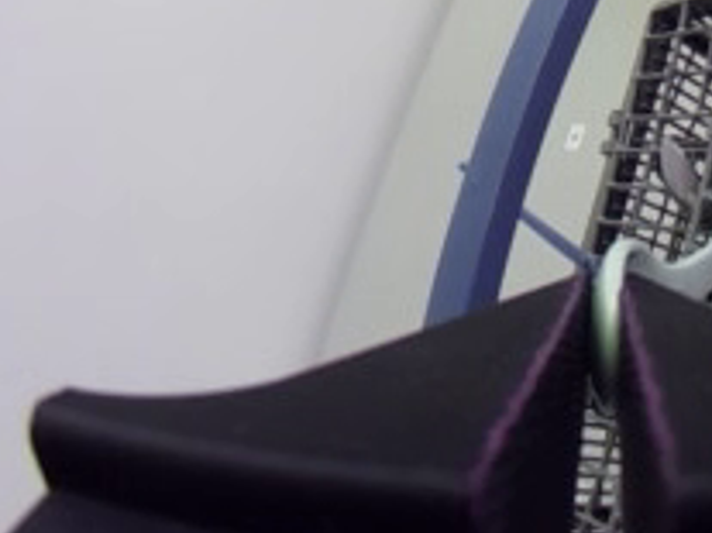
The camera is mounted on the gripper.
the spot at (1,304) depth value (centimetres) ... 65
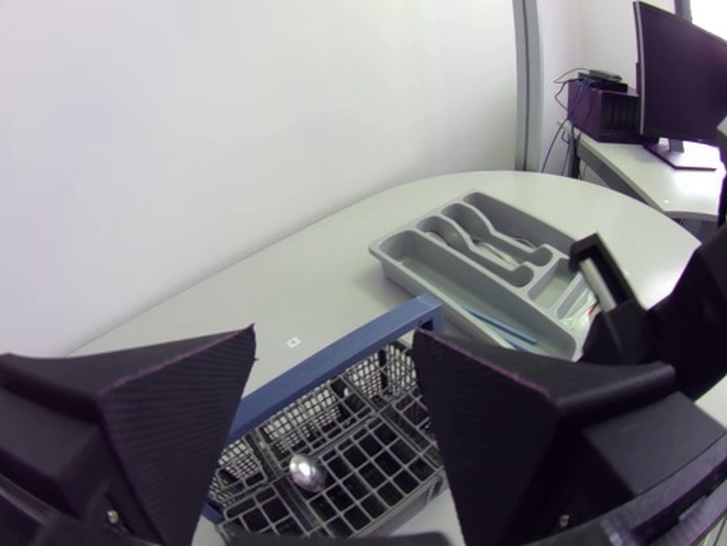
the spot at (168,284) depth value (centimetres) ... 60
